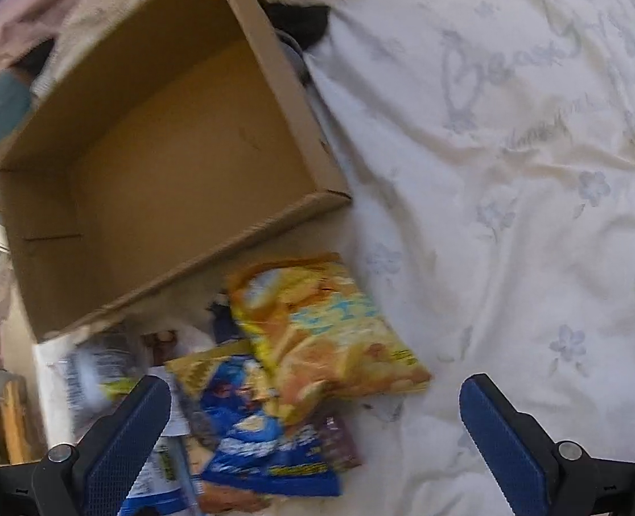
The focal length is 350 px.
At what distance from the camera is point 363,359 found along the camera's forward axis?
0.504ft

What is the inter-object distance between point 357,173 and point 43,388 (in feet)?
1.577

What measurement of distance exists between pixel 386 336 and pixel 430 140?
5.42 inches

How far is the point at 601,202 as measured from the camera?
15.5 centimetres

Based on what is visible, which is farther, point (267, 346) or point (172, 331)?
point (172, 331)

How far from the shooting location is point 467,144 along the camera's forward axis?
0.682 ft

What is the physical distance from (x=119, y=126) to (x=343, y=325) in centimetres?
29.7

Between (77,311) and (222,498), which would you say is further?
(77,311)

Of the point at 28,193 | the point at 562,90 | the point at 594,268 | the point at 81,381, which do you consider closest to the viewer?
the point at 594,268

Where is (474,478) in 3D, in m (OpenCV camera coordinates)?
(0.088, 0.121, 0.152)

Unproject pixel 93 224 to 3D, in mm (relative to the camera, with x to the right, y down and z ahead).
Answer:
(-234, -38, 312)

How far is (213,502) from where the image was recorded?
0.631 ft

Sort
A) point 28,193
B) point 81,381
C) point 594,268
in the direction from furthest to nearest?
point 28,193, point 81,381, point 594,268

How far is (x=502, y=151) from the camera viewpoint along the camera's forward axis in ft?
0.640

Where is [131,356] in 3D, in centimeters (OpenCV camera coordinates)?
(-15.9, 8.2, 26.0)

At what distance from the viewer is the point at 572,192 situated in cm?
16.6

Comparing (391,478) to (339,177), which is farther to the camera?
(339,177)

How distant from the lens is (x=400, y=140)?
232 millimetres

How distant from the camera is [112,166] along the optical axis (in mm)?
298

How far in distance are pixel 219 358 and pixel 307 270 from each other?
72 mm

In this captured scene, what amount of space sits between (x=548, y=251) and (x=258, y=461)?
0.650 feet

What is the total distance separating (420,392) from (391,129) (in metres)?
0.177

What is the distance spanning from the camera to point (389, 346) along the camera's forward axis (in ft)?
0.541
